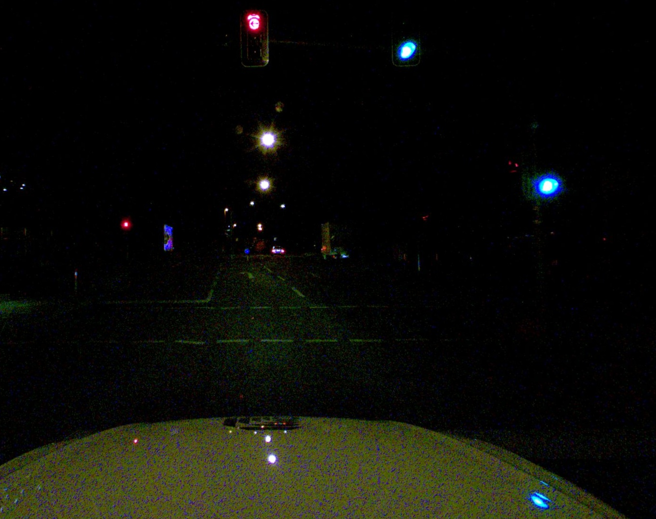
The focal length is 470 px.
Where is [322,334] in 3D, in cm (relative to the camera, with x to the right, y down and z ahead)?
(-13, 124, 794)

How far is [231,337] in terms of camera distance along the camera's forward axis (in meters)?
7.49

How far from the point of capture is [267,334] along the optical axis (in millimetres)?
7845

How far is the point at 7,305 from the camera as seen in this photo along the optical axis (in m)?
10.3

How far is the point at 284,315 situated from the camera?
1012 cm

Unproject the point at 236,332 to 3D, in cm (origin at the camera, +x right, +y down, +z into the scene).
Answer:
(-162, 126, 797)

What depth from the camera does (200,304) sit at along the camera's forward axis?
11648mm

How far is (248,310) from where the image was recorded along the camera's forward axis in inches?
421

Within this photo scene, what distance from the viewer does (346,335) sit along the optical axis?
794cm

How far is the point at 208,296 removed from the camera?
13301 mm

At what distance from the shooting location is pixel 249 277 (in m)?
20.8
